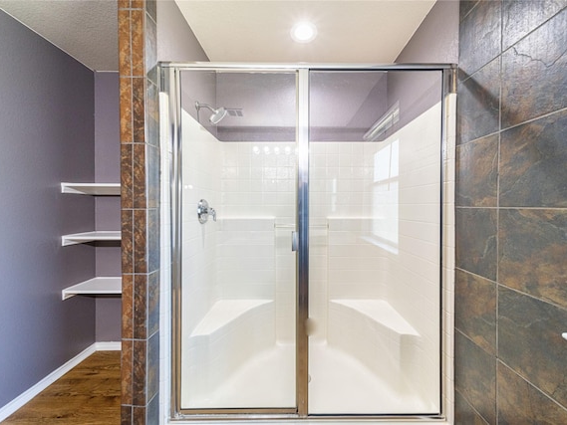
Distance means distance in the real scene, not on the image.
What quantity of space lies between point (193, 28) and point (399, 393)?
2.51m

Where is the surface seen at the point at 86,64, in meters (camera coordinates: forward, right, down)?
(2.24, -1.57, -1.19)

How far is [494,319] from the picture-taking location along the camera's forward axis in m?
1.05

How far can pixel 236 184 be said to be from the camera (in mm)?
1954

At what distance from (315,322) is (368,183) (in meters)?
1.04

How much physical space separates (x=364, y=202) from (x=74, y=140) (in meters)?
2.26

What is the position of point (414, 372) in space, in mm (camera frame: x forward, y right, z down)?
(1526, 743, 910)

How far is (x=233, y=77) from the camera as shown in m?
1.61

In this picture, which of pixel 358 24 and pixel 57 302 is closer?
pixel 358 24

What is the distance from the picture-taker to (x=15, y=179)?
1.72 meters

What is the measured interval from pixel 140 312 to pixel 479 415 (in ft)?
5.09

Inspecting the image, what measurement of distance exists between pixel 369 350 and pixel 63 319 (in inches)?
86.9

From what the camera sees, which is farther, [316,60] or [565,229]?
[316,60]

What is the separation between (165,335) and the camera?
1.40 m

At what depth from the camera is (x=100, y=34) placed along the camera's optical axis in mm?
1865

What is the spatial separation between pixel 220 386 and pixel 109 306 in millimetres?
1391

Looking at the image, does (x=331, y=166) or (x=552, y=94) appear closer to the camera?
(x=552, y=94)

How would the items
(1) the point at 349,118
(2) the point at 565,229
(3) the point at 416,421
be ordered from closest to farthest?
(2) the point at 565,229 → (3) the point at 416,421 → (1) the point at 349,118

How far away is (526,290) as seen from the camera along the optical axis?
2.94 ft

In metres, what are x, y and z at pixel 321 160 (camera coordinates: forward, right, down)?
(1.97, 0.28, -0.38)

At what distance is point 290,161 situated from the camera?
177cm

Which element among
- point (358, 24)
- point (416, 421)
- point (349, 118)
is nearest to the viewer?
point (416, 421)

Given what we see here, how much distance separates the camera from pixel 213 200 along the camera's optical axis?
6.10ft
